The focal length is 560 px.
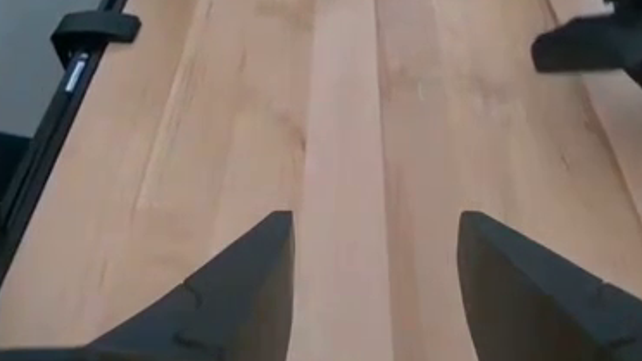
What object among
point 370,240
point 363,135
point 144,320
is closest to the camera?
point 144,320

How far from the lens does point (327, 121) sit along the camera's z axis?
350 millimetres

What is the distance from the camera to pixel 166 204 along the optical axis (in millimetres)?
314

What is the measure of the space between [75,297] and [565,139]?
0.287 metres

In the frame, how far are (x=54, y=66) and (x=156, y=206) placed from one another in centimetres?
16.6

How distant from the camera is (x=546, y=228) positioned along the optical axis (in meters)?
0.299

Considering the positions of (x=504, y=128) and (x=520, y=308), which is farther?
(x=504, y=128)

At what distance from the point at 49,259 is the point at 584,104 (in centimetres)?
32.9

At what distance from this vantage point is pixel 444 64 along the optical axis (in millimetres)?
381

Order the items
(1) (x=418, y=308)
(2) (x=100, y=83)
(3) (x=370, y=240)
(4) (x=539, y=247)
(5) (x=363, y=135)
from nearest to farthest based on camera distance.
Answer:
1. (4) (x=539, y=247)
2. (1) (x=418, y=308)
3. (3) (x=370, y=240)
4. (5) (x=363, y=135)
5. (2) (x=100, y=83)

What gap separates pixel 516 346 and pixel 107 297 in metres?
0.241

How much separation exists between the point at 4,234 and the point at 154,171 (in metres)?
0.084

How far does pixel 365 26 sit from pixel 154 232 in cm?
21.4

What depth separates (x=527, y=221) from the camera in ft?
0.991

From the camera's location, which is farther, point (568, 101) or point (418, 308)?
point (568, 101)

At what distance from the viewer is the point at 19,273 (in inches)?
11.44

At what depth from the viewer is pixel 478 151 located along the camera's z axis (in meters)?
0.332

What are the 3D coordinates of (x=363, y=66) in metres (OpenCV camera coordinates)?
(0.029, -0.079, 0.381)

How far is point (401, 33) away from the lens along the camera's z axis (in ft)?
1.318

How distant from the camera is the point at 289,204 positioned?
1.023ft

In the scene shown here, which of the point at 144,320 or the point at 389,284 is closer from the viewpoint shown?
the point at 144,320

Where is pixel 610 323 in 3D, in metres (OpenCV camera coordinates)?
(0.034, 0.017, 0.065)

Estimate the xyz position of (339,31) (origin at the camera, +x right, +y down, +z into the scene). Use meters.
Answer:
(0.014, -0.109, 0.405)
